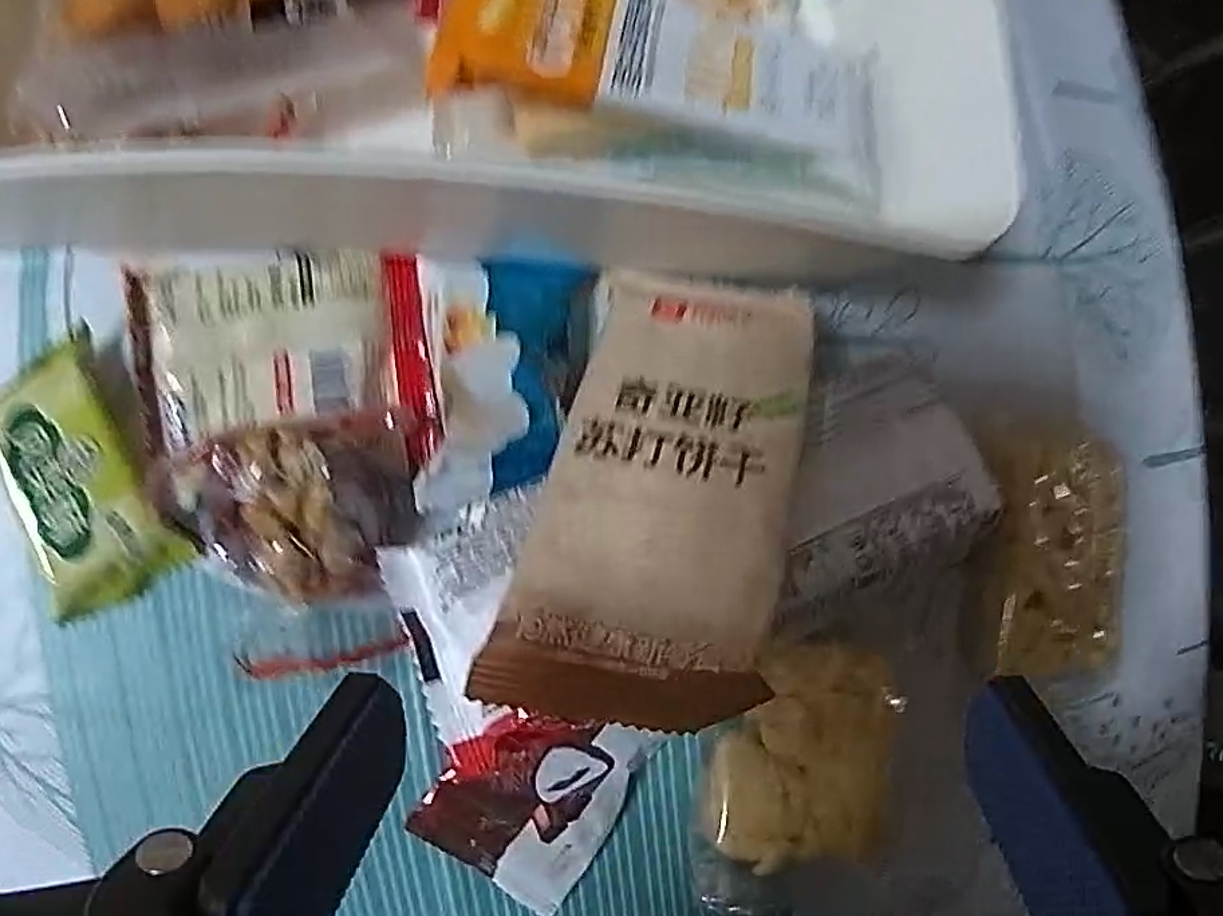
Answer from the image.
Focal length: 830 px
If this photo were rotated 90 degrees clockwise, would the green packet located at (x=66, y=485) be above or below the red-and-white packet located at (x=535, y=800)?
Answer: Above
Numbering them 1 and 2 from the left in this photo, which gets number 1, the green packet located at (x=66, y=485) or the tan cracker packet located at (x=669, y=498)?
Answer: The green packet
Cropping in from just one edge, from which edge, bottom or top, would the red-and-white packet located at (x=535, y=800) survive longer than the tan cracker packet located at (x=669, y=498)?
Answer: Top
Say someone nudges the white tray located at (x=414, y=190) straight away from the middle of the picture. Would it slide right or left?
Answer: Left
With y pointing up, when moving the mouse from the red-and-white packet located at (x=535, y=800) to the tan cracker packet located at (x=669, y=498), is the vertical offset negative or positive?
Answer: Positive
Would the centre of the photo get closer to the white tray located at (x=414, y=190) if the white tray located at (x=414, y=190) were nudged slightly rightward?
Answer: Yes
